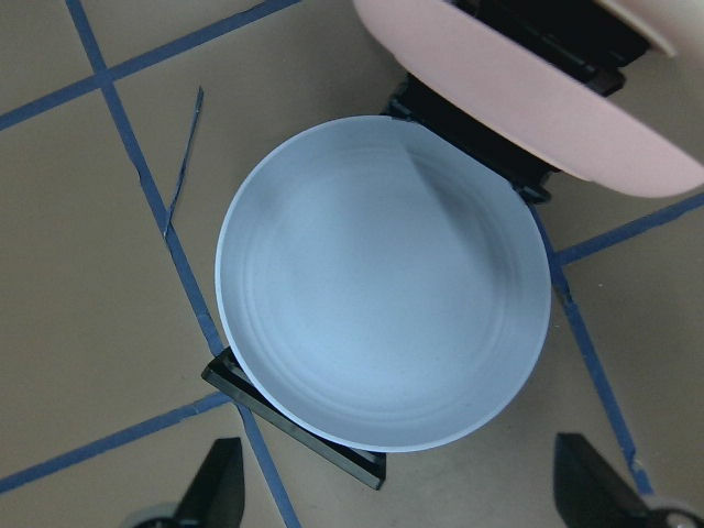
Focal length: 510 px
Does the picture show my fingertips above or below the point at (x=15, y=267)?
below
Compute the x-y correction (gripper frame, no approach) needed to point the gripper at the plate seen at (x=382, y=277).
0.2 in to the right, then 1.1 in up
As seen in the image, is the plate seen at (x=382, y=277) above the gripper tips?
yes
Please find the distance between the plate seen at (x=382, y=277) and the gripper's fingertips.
7.4 in
